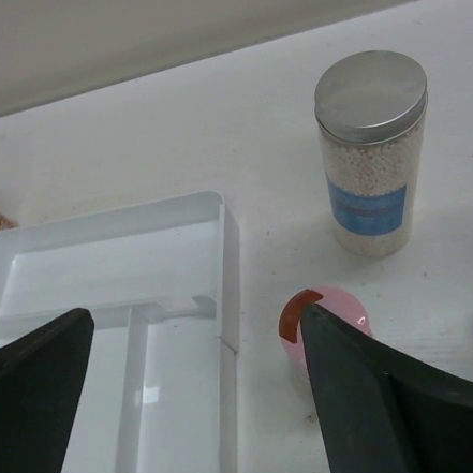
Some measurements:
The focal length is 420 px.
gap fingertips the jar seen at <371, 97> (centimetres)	15.7
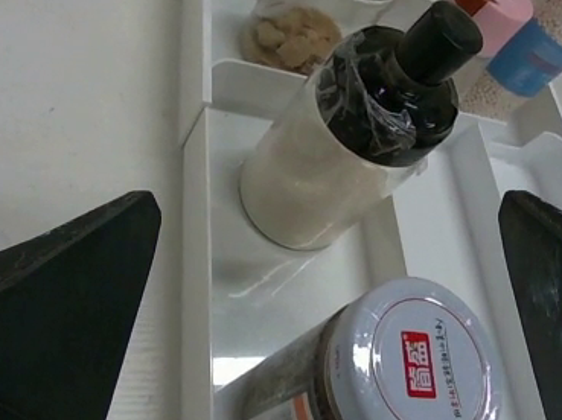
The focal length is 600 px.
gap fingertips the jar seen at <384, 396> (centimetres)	6.9
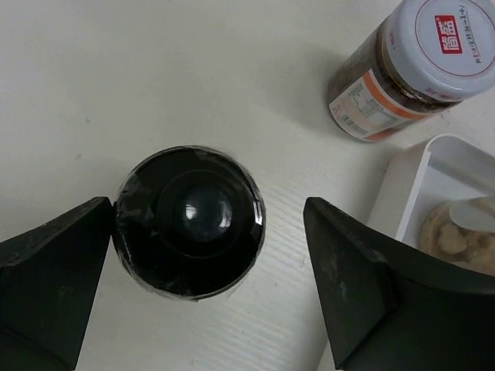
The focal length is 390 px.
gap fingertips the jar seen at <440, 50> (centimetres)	13.8
